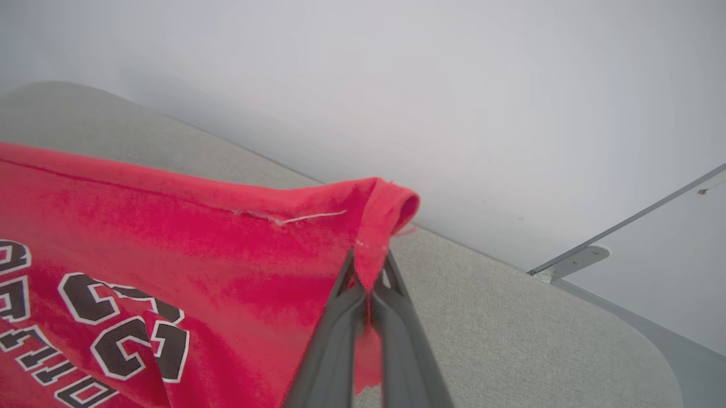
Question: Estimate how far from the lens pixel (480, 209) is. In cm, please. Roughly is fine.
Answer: The camera is 49 centimeters from pixel (480, 209).

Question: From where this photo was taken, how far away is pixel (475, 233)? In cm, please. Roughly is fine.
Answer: Maybe 53 centimeters.

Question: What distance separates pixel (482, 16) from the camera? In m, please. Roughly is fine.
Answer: 0.27 meters.

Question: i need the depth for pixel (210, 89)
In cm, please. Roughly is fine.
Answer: Close to 47 centimeters.

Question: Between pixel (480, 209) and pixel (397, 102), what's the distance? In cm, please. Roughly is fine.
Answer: 24 centimeters or so.

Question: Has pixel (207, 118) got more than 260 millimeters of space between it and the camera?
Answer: Yes.

